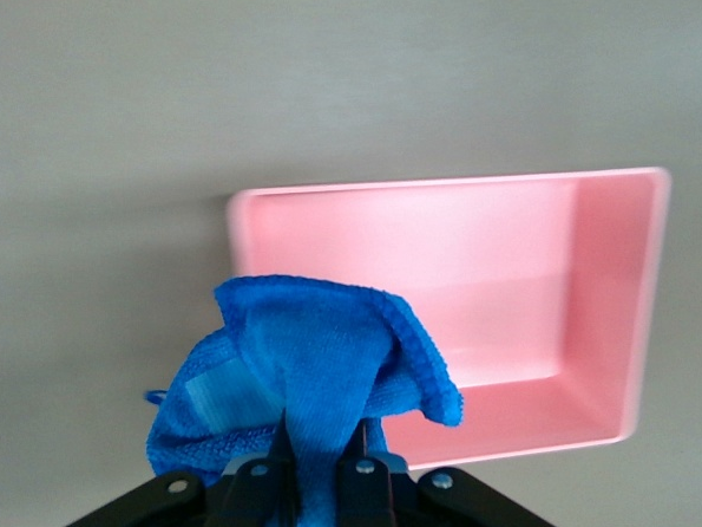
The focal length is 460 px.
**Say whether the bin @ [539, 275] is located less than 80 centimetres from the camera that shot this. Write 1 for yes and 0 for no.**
1

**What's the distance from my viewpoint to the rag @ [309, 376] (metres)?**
Roughly 0.139 metres.

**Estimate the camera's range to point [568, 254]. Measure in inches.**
I'd estimate 17.9 inches.

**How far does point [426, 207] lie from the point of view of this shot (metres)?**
The depth is 0.422 metres.

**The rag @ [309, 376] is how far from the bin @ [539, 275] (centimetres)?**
approx 37.7 centimetres

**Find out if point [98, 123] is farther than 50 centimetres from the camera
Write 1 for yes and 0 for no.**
0

